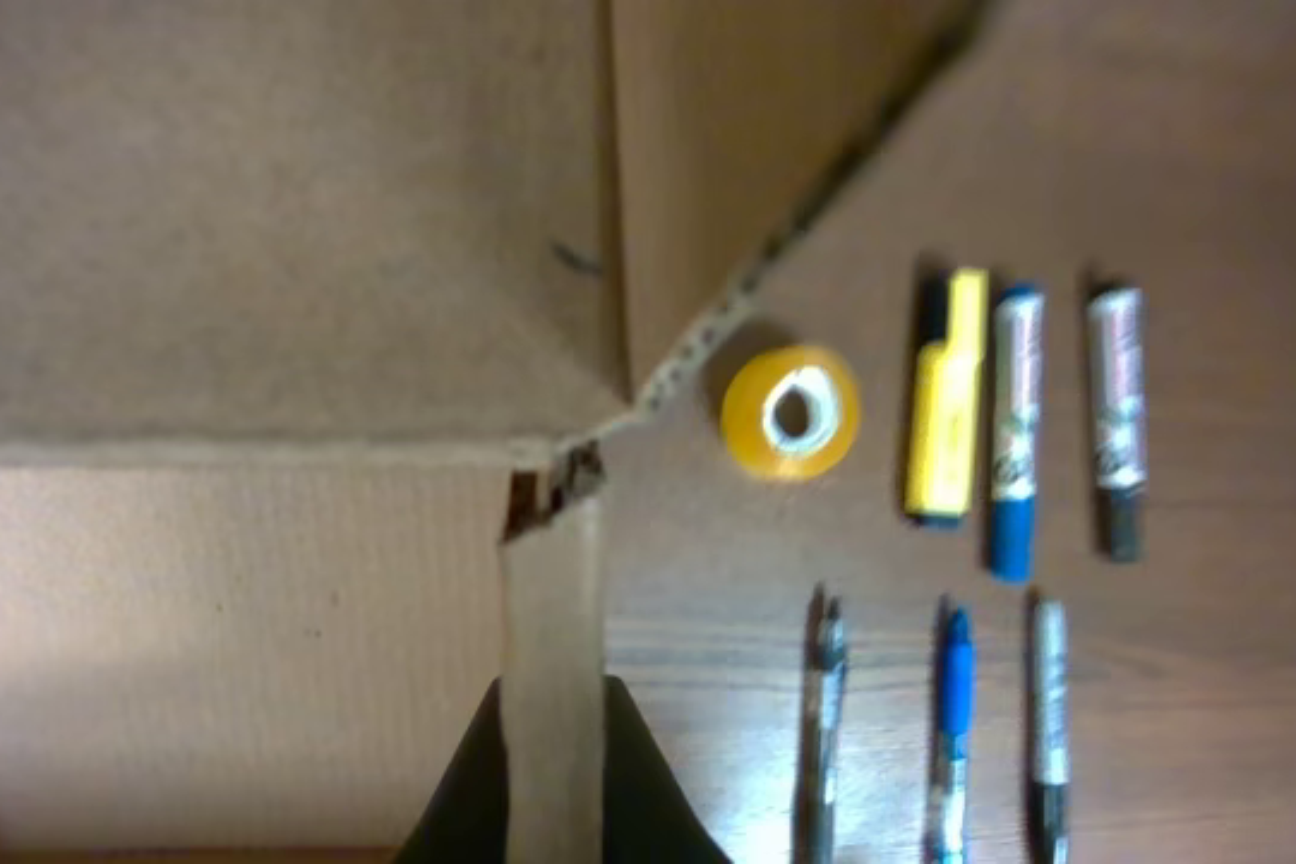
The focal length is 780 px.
<question>I need the width of the yellow highlighter at pixel [954, 301]. Give it in centimeters.</question>
<answer>2.9 centimetres.</answer>
<question>how long the yellow highlighter at pixel [954, 301] in real life
Give it in centimeters.</question>
<answer>11.5 centimetres.</answer>
<question>What width must the gripper clear to close on the tape roll at pixel [790, 421]? Give it in centimeters.</question>
<answer>5.8 centimetres.</answer>
<question>Find the depth of the tape roll at pixel [790, 421]. Give it in centimeters.</question>
<answer>33.7 centimetres.</answer>
